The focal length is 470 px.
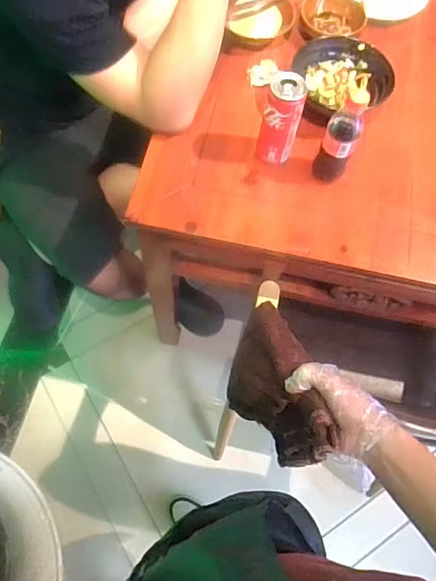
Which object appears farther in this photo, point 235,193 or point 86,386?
point 86,386

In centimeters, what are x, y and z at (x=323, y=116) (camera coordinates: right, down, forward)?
(17.4, -28.7, 77.6)

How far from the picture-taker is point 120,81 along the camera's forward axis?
0.718 metres

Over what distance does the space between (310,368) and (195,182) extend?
0.392m

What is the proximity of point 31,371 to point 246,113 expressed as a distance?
0.965 m

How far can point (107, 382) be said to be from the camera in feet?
4.540

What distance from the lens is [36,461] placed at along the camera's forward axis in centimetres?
127.5

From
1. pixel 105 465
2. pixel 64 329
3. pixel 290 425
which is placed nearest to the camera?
pixel 290 425

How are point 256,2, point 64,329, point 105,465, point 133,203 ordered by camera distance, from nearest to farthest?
point 133,203 → point 256,2 → point 105,465 → point 64,329

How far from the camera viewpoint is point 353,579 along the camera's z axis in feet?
0.816

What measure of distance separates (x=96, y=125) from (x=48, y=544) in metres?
0.806

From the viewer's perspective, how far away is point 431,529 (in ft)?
1.365

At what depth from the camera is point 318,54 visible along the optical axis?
2.664ft

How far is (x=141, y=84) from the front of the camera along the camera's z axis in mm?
717

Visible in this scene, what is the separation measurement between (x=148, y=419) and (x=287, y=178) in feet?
2.876

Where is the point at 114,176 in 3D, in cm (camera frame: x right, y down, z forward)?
(-23.5, -25.8, 106.3)

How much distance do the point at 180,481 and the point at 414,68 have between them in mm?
1113

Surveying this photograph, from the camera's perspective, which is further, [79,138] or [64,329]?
[64,329]

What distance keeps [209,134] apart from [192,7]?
0.681ft

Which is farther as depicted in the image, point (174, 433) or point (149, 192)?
point (174, 433)

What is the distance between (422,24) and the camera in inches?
36.36

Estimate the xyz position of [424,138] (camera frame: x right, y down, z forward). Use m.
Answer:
(0.367, -0.270, 0.837)

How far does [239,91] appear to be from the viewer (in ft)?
2.754
